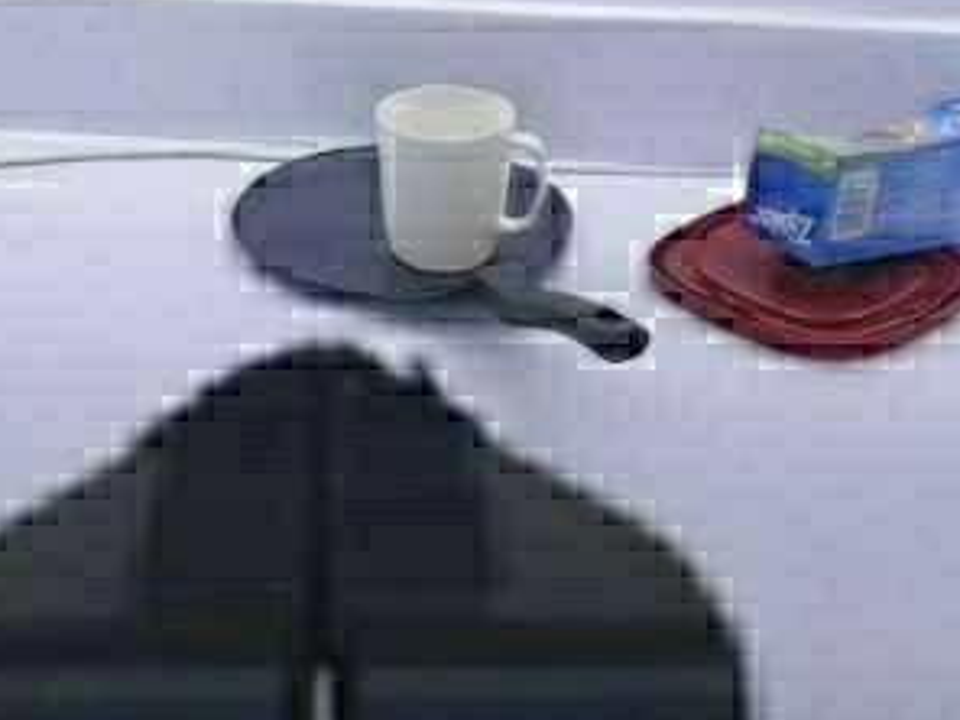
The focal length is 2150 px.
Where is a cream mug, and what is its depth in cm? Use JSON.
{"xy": [449, 176], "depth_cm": 110.8}
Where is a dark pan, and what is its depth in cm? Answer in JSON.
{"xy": [377, 244], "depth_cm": 117.1}
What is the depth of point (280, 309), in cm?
112.5
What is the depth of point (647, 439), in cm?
100.6
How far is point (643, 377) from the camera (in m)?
1.056
